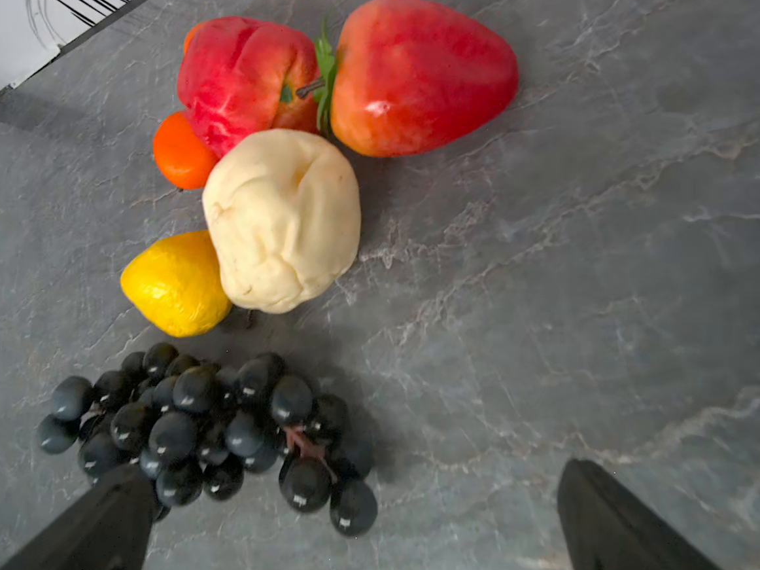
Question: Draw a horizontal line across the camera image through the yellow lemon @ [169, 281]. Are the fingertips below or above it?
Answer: The fingertips appear below the yellow lemon @ [169, 281] in the camera image.

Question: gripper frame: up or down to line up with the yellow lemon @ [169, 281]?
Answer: Move down.

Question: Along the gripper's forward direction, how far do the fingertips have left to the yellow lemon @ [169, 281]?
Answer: That'd be 11.7 cm.

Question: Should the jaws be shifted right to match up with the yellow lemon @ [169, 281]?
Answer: No

